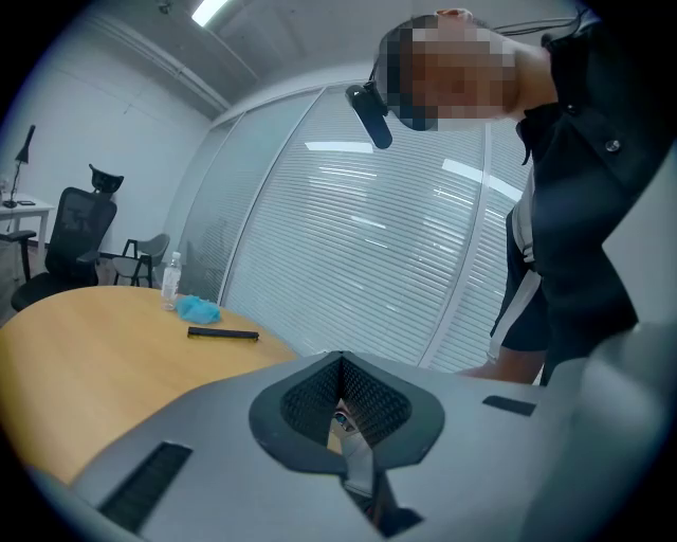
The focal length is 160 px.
point [408, 322] camera distance ... 53.1 centimetres.
greater camera distance (point [194, 275], point [373, 284]) ... Point [194, 275].
distance between point [263, 244] and point [408, 322] ... 77.8 centimetres.
real distance point [216, 177] to point [419, 159] ... 160.1 centimetres.
lens-to-point [216, 177] distance ... 111.1 centimetres.
